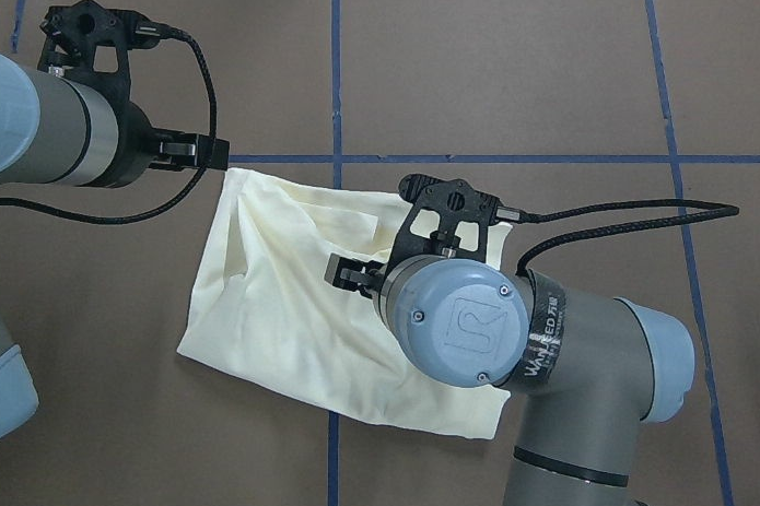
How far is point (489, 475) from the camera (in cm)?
77.4
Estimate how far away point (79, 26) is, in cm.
57.1
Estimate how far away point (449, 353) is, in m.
0.455
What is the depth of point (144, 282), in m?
0.847
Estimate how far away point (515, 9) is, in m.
0.978
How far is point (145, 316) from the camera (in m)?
0.828
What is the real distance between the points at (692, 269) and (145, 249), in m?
0.612
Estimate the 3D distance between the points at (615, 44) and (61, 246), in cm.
71.3
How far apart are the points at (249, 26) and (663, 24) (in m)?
0.526
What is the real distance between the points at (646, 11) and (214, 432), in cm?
73.9
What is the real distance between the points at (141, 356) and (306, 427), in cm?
19.2
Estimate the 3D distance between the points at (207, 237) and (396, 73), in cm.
30.9
